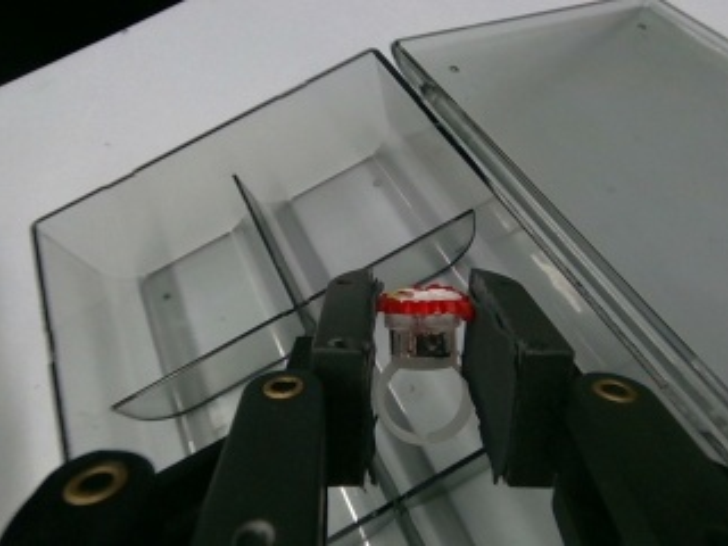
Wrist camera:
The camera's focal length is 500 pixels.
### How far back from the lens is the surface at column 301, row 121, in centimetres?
17.1

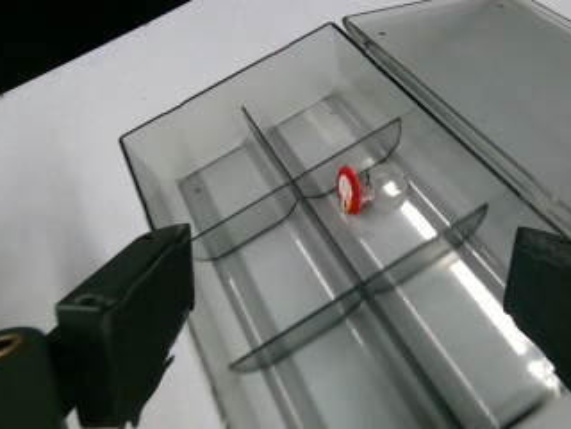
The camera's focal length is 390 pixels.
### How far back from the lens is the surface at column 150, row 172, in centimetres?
21.1

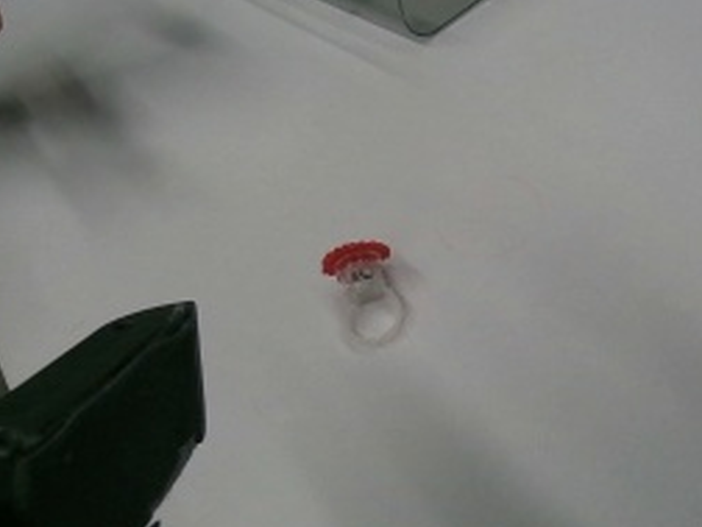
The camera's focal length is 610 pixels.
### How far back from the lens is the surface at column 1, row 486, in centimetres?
5.0

